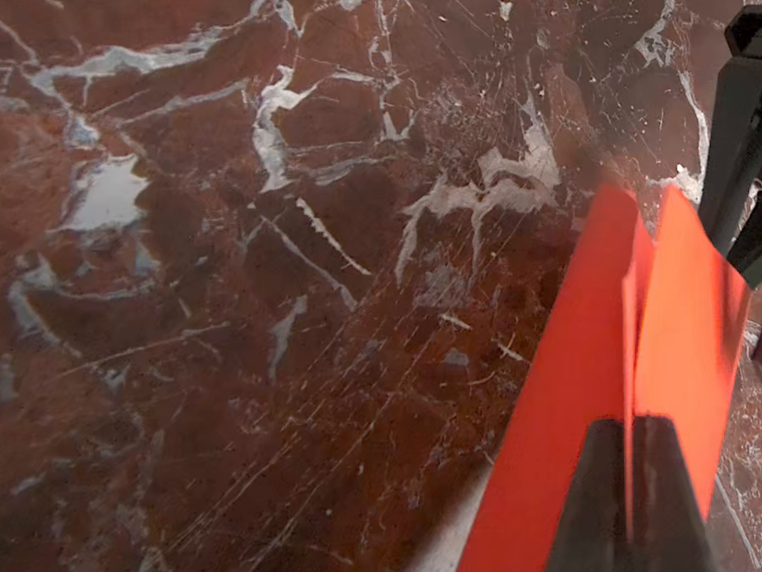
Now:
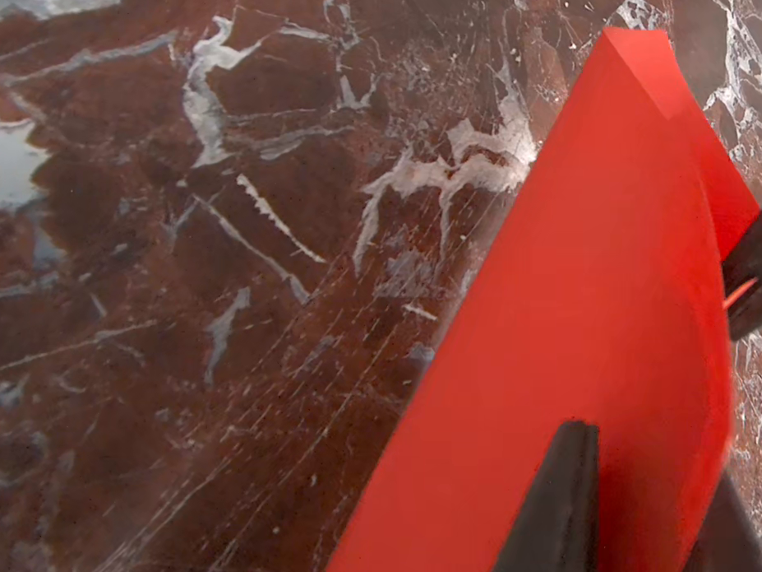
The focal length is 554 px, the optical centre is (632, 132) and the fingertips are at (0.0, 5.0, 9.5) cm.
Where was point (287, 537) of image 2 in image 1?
[337, 519]
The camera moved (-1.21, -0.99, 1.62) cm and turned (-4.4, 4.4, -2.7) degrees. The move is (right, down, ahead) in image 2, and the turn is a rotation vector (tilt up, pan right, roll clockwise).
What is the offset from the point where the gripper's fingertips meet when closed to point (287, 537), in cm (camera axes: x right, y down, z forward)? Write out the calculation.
Match in image 1: (337, 519)
Lens distortion: small
Corrected for the turn = (337, 519) rotated by (4.4, -4.4, 2.7) degrees = (279, 459)
Parallax in y = 459 - 537 = -78 px
Pixels from centre = 459 - 132 = 327 px
Depth = (focal length · move down - pixels from centre · move ahead) / parallax = (554 · (-0.99) - 327 · 1.62) / (-78) = (-548.46 - 529.74) / (-78) = -1078.2 / (-78) = 13.8 cm
Right of the camera ≈ -8.6 cm
Down from the camera ≈ 9.5 cm
From the fingertips = (right, down, depth) - fingertips = (-8.6, 9.5, 13.8) - (0.0, 5.0, 9.5) = (-8.6, 4.5, 4.3) cm
Would the fingertips close on that exact spot? no
